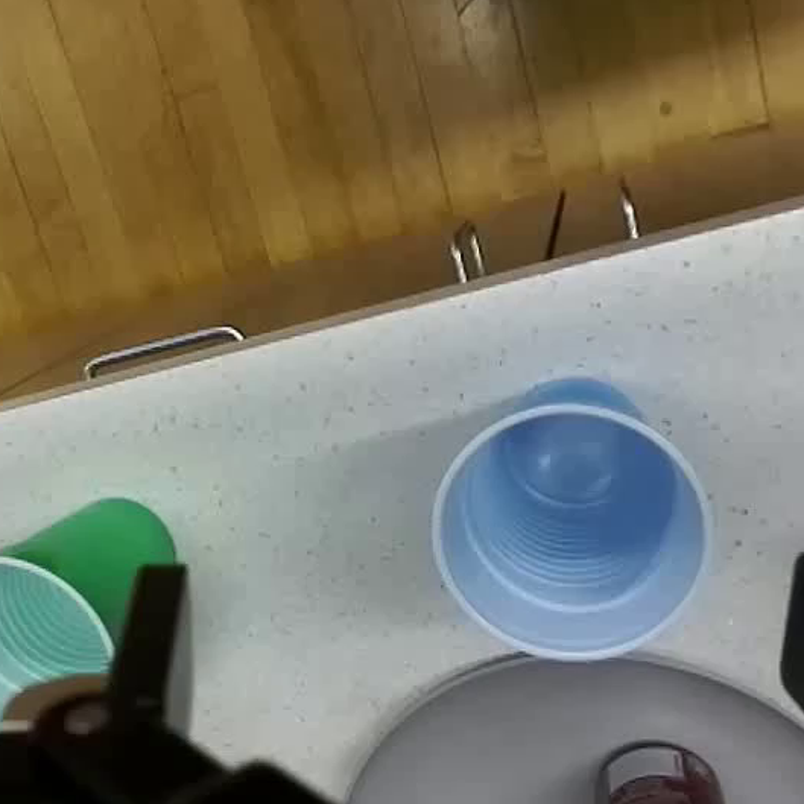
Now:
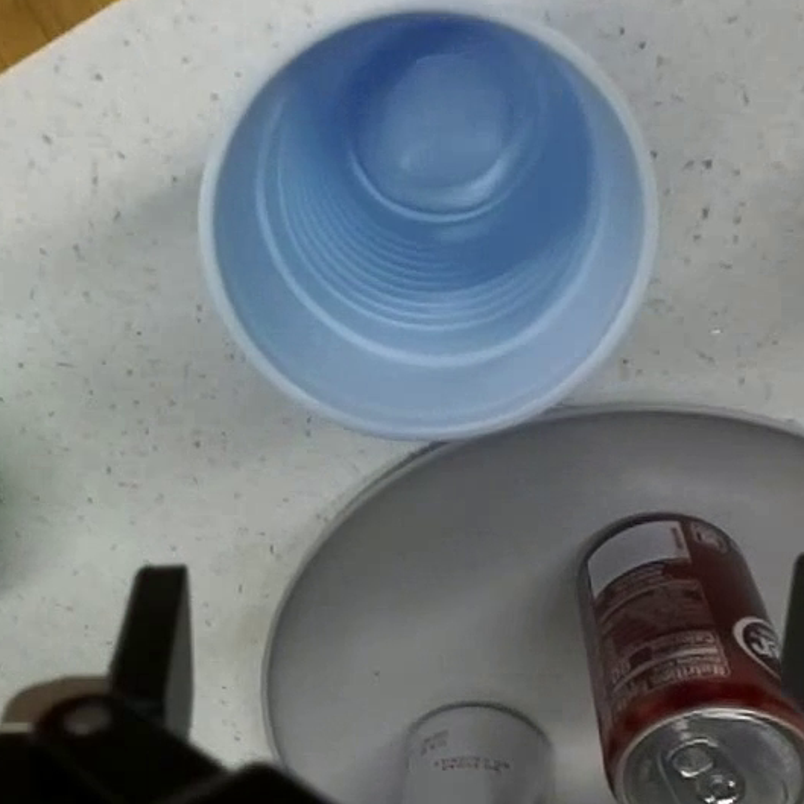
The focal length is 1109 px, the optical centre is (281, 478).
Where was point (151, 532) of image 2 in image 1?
[288, 669]
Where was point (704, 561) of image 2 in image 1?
[693, 784]
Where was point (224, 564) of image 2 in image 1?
[337, 707]
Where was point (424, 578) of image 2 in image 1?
[484, 751]
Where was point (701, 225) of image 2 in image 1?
[734, 550]
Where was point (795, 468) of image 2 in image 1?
[770, 733]
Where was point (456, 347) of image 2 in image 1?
[564, 599]
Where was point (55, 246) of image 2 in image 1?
[285, 456]
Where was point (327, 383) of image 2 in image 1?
[484, 605]
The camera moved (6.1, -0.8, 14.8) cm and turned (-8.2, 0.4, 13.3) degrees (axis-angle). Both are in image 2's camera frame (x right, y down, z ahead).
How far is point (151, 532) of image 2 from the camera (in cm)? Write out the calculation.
In image 1: (288, 669)
Lens distortion: small
Corrected for the turn = (288, 669) rotated by (8.2, -0.4, -13.3) degrees = (305, 504)
Parallax in x = 305 - 151 = 154 px
Pixels from centre = 305 - 281 = 24 px
Depth = (focal length * move right - pixels from centre * move ahead) / parallax = (1109 * 6.1 - 24 * 14.8) / 154 = (6764.9 - 355.2) / 154 = 6409.7 / 154 = 41.6 cm
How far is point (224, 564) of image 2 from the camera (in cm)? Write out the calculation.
In image 1: (337, 707)
Lens distortion: small
Corrected for the turn = (337, 707) rotated by (8.2, -0.4, -13.3) degrees = (360, 529)
Parallax in x = 360 - 224 = 136 px
Pixels from centre = 360 - 281 = 79 px
Depth = (focal length * move right - pixels from centre * move ahead) / parallax = (1109 * 6.1 - 79 * 14.8) / 136 = (6764.9 - 1169.2) / 136 = 5595.7 / 136 = 41.1 cm
